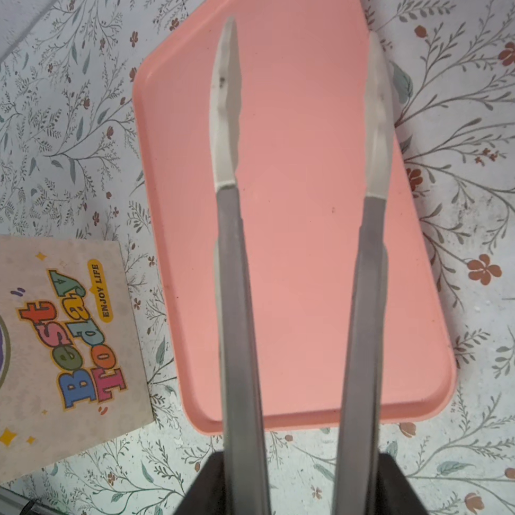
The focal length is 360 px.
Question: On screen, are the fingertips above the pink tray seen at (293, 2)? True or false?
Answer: False.

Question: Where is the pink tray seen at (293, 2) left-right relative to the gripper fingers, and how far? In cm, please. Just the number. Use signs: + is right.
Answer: -0.4

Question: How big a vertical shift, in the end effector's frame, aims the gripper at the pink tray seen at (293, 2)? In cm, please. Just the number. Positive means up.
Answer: 14.2

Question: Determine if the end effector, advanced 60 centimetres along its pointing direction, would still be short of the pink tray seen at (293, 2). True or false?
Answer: False.

